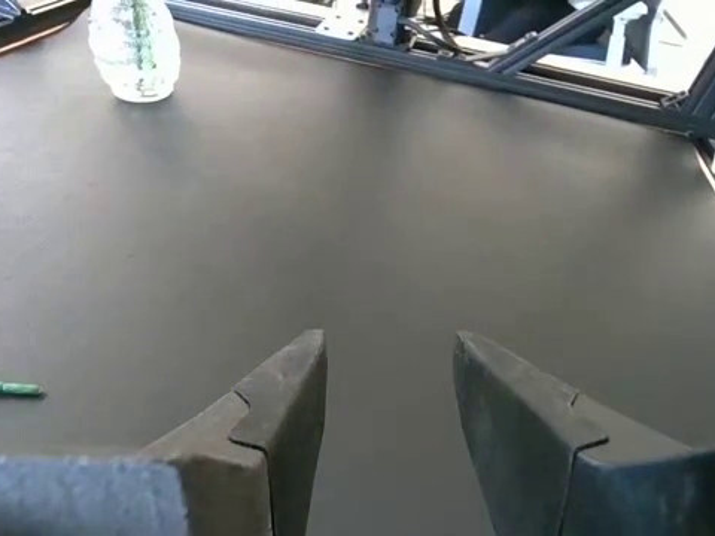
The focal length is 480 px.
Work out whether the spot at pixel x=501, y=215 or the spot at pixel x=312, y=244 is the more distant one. The spot at pixel x=501, y=215
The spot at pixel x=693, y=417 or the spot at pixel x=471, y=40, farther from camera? The spot at pixel x=471, y=40
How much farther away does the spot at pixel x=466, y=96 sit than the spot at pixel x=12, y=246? About 9.6 inches
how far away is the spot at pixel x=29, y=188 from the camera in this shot About 13.1 inches
